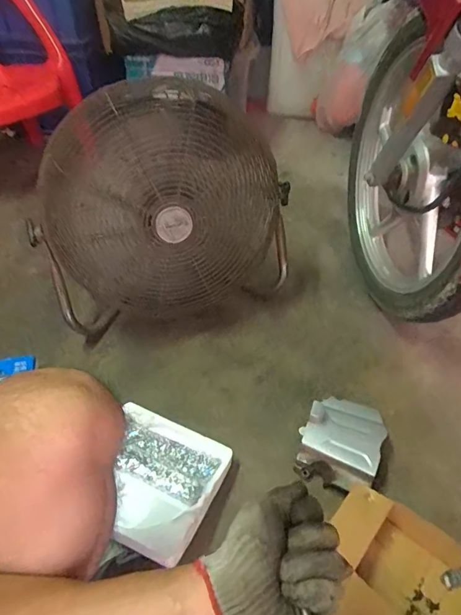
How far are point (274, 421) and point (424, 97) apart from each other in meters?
0.613

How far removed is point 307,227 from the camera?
1.261 metres

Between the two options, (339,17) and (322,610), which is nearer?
(322,610)

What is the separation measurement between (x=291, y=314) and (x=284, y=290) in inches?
2.87

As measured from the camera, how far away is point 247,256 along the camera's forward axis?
35.94 inches

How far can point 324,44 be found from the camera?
4.764 ft

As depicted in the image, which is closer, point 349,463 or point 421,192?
point 349,463

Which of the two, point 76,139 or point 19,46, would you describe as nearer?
point 76,139

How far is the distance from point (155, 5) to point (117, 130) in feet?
2.123

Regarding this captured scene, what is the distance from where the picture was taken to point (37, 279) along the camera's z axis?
3.659 feet

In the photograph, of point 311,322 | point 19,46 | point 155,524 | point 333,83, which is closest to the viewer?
point 155,524

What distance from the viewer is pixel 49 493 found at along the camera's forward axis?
315 mm

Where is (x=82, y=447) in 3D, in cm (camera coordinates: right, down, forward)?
(-11.6, 10.9, 32.5)

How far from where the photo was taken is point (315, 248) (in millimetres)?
1222

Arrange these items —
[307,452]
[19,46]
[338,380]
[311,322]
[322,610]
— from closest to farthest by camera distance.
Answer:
[322,610]
[307,452]
[338,380]
[311,322]
[19,46]

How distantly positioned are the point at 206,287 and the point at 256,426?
12.30 inches

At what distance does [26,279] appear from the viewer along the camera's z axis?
1118mm

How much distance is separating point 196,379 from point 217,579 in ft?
1.992

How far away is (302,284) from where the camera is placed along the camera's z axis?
3.728 ft

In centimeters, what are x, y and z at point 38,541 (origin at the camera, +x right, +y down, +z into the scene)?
(-14.7, 17.9, 31.9)

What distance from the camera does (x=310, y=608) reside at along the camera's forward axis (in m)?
0.308

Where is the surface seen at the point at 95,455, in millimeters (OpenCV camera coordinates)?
(-111, 121, 341)

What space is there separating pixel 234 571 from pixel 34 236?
2.360 feet
